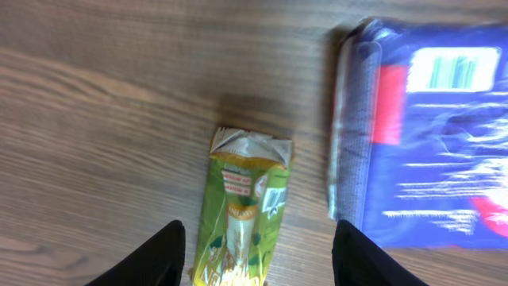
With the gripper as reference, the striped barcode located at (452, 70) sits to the right.
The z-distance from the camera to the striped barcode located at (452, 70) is 11 cm.
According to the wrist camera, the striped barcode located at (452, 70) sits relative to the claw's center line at 5 cm up.
